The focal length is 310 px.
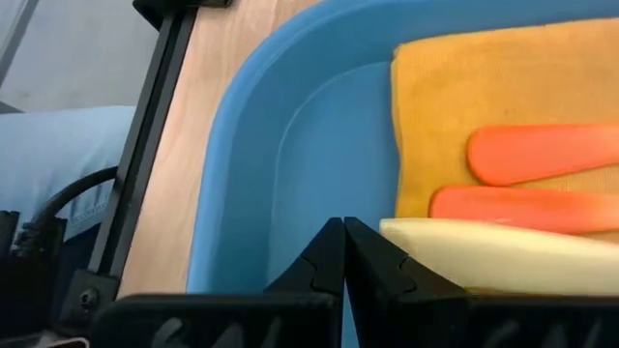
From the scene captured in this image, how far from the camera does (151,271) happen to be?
0.434 ft

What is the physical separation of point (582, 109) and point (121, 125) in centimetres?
50.1

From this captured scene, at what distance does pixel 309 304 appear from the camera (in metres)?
0.03

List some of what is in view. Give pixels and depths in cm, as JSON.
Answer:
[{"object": "cream handle", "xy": [406, 232], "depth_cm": 9.9}, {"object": "yellow napkin", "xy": [464, 87], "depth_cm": 11.5}, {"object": "black frame rail", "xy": [145, 155], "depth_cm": 14.9}]

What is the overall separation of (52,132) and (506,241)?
1.812ft

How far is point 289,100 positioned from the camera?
12.8cm

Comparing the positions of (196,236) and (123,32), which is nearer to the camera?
(196,236)

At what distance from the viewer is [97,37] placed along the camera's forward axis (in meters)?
1.34

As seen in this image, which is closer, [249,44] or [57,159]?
[249,44]

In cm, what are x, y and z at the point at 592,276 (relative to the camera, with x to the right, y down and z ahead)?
(7.9, 2.8, 8.7)

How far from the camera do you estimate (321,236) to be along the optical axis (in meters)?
0.09

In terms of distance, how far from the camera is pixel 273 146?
127 millimetres

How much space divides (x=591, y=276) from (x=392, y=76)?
3.52 inches

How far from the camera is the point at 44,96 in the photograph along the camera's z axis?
1.31m

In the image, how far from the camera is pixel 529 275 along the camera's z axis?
0.295 ft

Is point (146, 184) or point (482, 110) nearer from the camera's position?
point (482, 110)

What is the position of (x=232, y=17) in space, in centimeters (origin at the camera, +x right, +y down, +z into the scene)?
(-3.9, -7.8, 15.3)

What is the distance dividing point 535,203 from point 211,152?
110 mm
